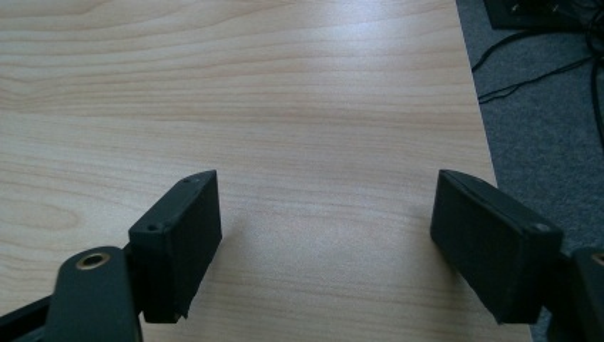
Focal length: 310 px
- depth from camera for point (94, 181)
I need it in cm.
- 12.0 centimetres.
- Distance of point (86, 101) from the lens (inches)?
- 5.6 inches.
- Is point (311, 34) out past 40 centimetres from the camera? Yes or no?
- No.
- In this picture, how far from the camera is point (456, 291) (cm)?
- 9.5 centimetres.
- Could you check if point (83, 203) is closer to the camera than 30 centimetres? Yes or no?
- Yes.
